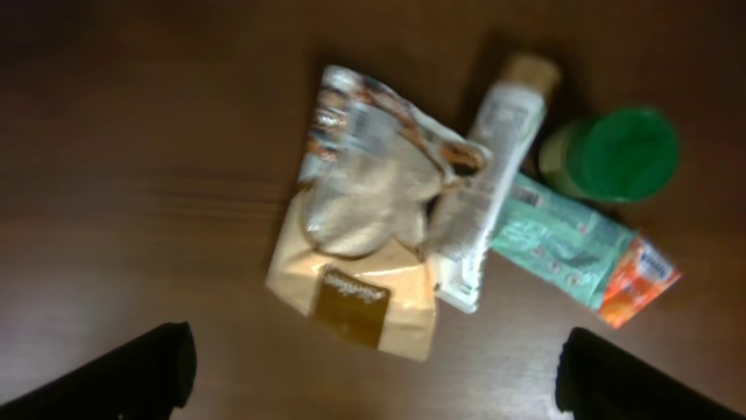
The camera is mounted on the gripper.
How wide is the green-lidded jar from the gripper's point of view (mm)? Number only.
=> 60
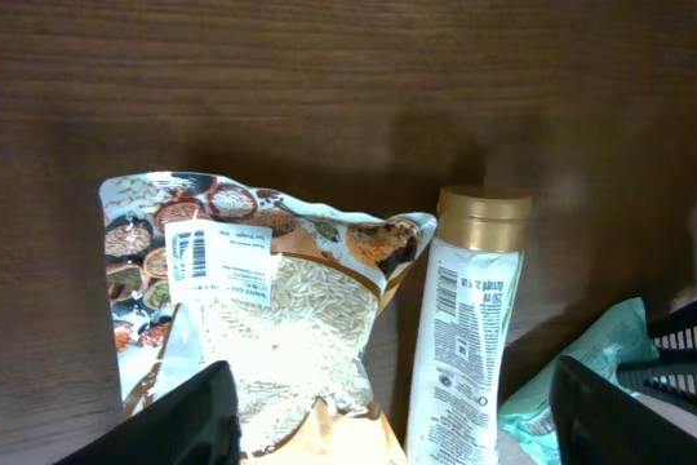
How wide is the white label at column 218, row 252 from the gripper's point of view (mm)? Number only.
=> 48
